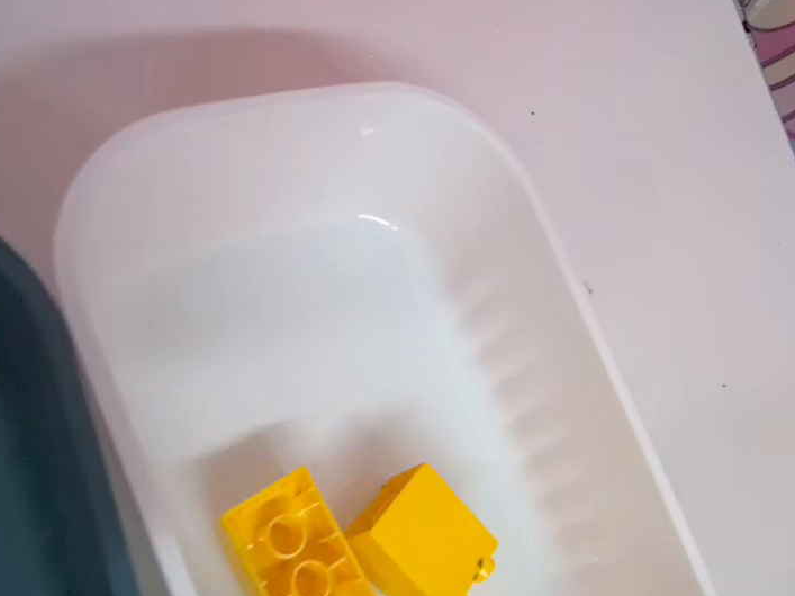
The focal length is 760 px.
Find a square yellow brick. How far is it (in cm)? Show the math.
Location: (425, 548)
Endpoints: (381, 589), (469, 510)
Apparent span = √((469 − 381)² + (589 − 510)²) = 118 px
Physical span ≈ 3.9 cm
Depth = focal length × physical span / apparent span = 760 × 3.9 / 118 = 25.1 cm
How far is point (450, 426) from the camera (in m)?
0.307
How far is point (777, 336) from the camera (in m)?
0.424
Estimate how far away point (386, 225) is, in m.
0.310
